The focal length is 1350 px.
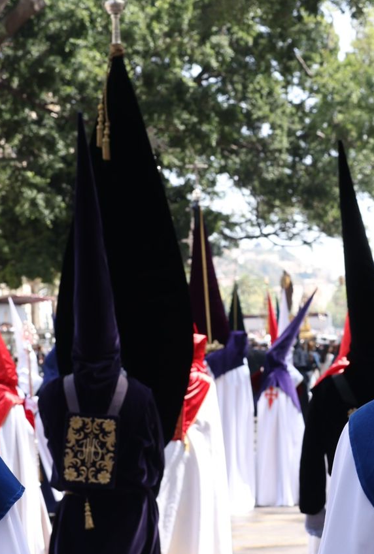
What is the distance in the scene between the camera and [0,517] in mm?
2550

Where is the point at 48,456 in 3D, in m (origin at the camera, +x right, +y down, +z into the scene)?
(-1.04, 1.35, 10.19)

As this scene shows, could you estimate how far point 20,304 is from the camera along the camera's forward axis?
104ft

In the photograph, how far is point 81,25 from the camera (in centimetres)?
2770

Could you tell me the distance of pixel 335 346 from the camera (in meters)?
26.9

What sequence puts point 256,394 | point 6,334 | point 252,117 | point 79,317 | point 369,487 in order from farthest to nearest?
point 252,117
point 6,334
point 256,394
point 79,317
point 369,487

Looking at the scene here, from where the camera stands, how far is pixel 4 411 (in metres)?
9.58

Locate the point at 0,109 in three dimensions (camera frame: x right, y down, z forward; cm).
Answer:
(-387, -348, 2823)

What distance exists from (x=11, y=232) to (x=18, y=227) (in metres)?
0.21

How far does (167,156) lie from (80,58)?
262 cm

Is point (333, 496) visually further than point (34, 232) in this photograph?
No

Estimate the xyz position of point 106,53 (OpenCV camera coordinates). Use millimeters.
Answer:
(-1665, -4615, 28054)

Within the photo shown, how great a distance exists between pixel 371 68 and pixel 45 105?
698cm

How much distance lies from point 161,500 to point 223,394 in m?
4.44

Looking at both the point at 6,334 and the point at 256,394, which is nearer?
the point at 256,394

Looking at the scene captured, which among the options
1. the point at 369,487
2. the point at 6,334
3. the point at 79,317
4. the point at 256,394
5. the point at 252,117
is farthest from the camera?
the point at 252,117

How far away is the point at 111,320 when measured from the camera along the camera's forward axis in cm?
600

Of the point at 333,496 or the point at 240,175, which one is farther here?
the point at 240,175

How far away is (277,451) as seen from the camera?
14538 millimetres

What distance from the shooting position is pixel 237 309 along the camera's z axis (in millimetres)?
17890

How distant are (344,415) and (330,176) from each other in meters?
22.1

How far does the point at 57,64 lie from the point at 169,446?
1829 centimetres

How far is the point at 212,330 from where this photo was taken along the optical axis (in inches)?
521
